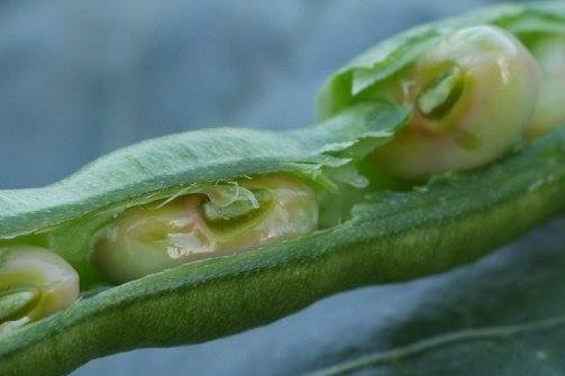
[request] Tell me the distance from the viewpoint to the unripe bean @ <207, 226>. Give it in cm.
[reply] 10.2
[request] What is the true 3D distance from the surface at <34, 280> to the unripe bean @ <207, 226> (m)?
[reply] 0.009
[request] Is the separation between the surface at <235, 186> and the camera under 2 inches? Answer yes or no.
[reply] no
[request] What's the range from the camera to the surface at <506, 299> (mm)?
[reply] 115
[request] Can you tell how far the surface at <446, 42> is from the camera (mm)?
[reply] 107
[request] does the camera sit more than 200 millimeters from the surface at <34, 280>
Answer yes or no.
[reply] no
